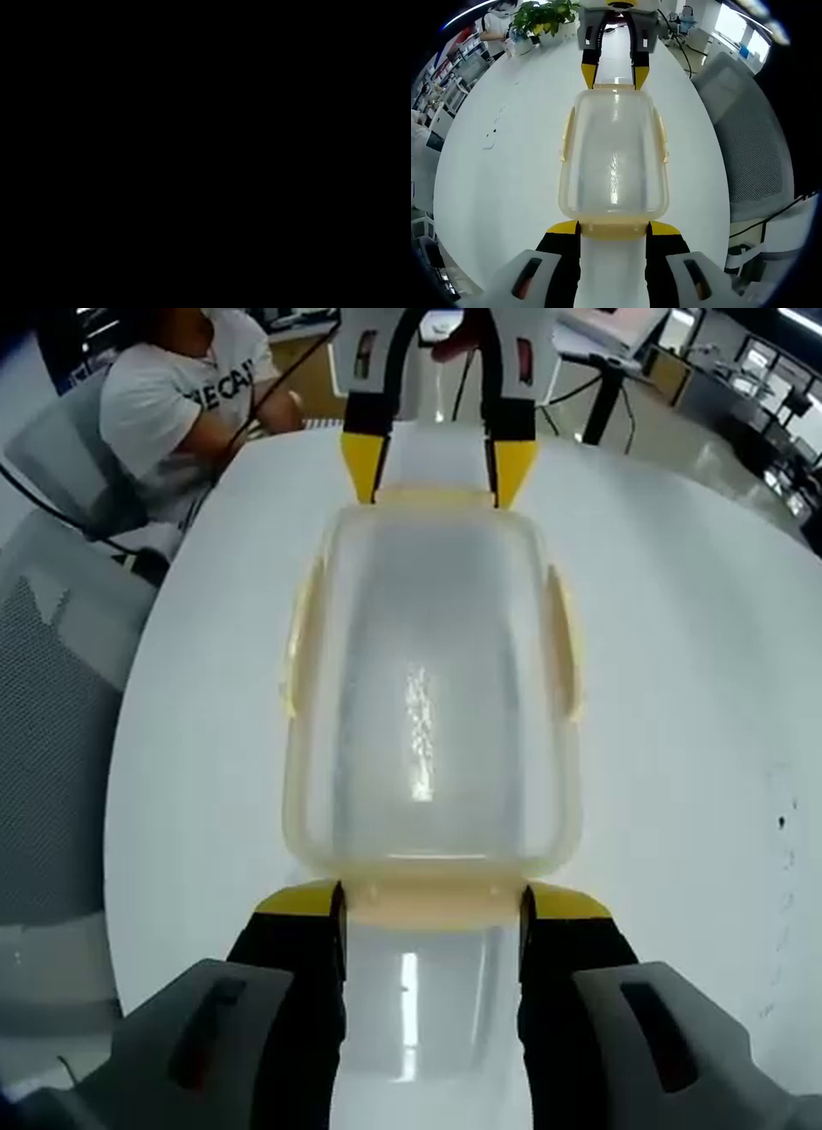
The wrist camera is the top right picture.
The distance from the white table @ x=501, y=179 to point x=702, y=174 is 43 cm.
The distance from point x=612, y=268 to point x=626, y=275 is 3 cm.
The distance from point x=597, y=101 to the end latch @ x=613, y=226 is 18 cm.
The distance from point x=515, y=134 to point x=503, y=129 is 6 cm.
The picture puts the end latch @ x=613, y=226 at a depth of 11 cm.
